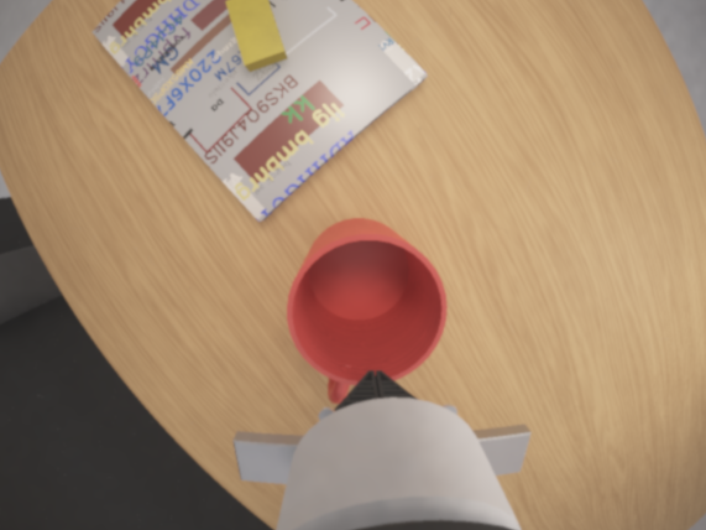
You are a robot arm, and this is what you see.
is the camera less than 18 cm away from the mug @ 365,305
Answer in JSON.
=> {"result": false}
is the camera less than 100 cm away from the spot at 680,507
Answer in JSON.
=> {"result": true}
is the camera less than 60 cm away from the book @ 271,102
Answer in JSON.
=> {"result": true}
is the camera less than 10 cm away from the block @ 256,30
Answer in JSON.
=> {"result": false}
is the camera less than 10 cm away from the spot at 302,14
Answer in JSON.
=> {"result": false}
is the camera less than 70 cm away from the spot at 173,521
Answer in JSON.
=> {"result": true}
